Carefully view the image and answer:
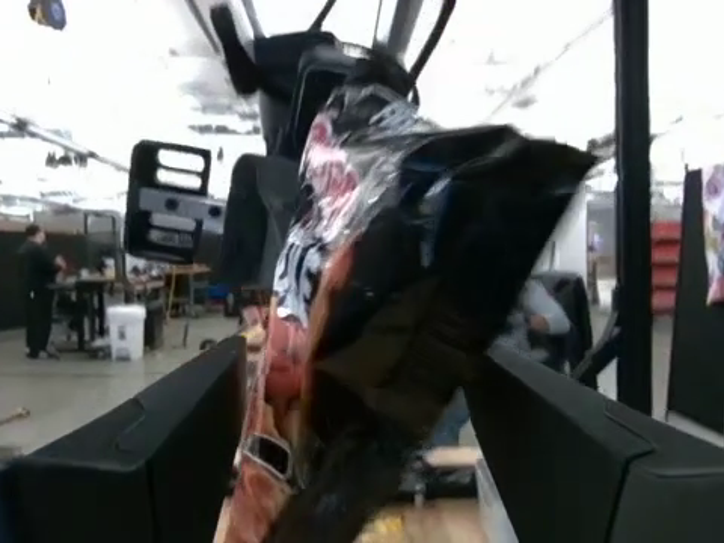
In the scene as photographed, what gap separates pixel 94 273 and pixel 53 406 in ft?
6.90

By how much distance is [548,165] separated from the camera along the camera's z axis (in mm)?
85

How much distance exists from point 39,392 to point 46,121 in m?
2.93

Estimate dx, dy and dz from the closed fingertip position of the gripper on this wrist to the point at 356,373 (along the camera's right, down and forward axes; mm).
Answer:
(-1, -1, -17)

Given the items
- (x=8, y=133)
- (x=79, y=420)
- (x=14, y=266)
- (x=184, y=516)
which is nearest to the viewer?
(x=184, y=516)

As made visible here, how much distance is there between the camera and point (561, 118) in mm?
5121

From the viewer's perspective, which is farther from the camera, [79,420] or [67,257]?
[67,257]

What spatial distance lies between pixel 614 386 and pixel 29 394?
16.107 ft

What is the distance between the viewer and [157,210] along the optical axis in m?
0.21

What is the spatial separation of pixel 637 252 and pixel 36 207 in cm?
610.3

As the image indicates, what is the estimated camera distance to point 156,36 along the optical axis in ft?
14.17

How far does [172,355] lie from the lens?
18.286 ft

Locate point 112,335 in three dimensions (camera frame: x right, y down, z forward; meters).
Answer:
(-2.902, 0.745, 5.413)

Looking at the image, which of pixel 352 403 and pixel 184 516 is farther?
pixel 352 403

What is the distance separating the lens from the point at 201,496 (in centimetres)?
7.3

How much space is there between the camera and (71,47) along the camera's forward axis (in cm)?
422.6

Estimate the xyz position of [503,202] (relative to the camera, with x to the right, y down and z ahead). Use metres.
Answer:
(0.024, -0.012, 0.087)

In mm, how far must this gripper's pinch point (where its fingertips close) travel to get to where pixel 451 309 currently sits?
27

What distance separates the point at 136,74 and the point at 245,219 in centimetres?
551.8

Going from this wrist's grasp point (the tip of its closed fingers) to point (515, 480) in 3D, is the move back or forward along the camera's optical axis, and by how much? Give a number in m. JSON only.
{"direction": "back", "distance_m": 0.023}

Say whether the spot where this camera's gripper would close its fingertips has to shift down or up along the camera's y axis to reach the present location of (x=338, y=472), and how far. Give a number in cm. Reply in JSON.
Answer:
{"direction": "down", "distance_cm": 2.0}

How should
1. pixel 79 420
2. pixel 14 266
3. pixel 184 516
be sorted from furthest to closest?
pixel 14 266
pixel 79 420
pixel 184 516

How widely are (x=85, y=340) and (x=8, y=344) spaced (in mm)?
1183

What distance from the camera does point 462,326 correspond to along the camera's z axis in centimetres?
9.3

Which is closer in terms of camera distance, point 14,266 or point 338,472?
point 338,472

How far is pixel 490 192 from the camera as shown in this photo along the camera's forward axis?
8.6 centimetres

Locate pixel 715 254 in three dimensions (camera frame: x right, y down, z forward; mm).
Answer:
(2142, -105, 3161)
